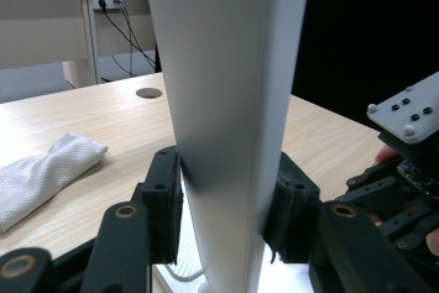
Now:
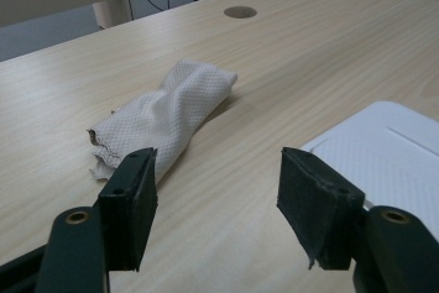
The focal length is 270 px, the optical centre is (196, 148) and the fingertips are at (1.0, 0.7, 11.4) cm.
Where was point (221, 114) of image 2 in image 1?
[91, 175]
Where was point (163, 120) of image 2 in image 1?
[33, 178]
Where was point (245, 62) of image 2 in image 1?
[131, 135]
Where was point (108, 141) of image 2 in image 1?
out of view
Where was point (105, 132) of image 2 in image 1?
out of view
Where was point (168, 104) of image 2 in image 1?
[40, 166]
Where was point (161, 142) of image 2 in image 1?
[25, 195]
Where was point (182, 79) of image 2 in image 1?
[64, 147]
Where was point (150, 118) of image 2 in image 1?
[27, 175]
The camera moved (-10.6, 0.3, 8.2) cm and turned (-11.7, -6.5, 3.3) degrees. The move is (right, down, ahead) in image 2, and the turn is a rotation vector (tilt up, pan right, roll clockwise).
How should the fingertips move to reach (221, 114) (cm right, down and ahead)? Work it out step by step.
Match in image 1: (91, 175)
Lens distortion: small
With the camera's turn undone = (91, 175) rotated by (11.7, 6.5, -3.3) degrees = (125, 125)
Disparity in x = 125 - 221 = -96 px
Pixels from centre = 125 - 196 = -71 px
Depth = (focal length * move right - pixels from centre * move ahead) / disparity = (270 * (-10.6) - (-71) * 8.2) / (-96) = (-2862 - (-582.2)) / (-96) = -2279.8 / (-96) = 23.7 cm
Right of the camera = (x - centre x) * depth / focal length = (221 - 196) * 23.7 / 270 = 2.2 cm
Down from the camera = (y - centre y) * depth / focal length = (114 - 148) * 23.7 / 270 = -3.0 cm
From the fingertips = (right, down, depth) - fingertips = (2.2, -3.0, 23.7) - (1.0, 0.7, 11.4) = (1.2, -3.7, 12.3) cm
Would closing now pinch that exact spot? no
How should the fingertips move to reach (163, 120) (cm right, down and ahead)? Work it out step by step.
Match in image 1: (33, 178)
Lens distortion: small
With the camera's turn undone = (33, 178) rotated by (11.7, 6.5, -3.3) degrees = (73, 130)
Disparity in x = 73 - 163 = -90 px
Pixels from centre = 73 - 196 = -123 px
Depth = (focal length * move right - pixels from centre * move ahead) / disparity = (270 * (-10.6) - (-123) * 8.2) / (-90) = (-2862 - (-1008.6)) / (-90) = -1853.4 / (-90) = 20.6 cm
Right of the camera = (x - centre x) * depth / focal length = (163 - 196) * 20.6 / 270 = -2.5 cm
Down from the camera = (y - centre y) * depth / focal length = (120 - 148) * 20.6 / 270 = -2.1 cm
From the fingertips = (right, down, depth) - fingertips = (-2.5, -2.1, 20.6) - (1.0, 0.7, 11.4) = (-3.5, -2.8, 9.2) cm
Would closing now pinch that exact spot? no
